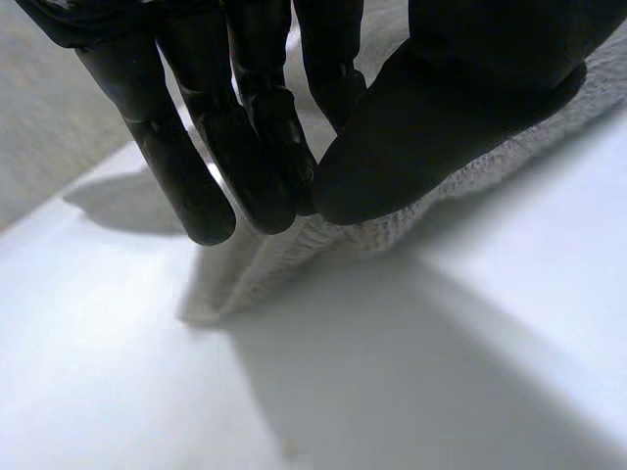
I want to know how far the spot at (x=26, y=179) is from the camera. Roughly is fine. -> 556 millimeters
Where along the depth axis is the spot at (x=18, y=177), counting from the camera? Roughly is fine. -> 550 millimeters
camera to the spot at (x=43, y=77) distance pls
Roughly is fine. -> 520 millimeters
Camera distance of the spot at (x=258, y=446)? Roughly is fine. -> 127 millimeters
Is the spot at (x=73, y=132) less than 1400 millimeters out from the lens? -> Yes
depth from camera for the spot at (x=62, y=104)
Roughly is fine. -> 540 millimeters
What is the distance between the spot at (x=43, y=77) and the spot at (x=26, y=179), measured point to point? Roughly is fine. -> 147 millimeters
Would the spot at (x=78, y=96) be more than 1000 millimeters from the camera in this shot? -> No
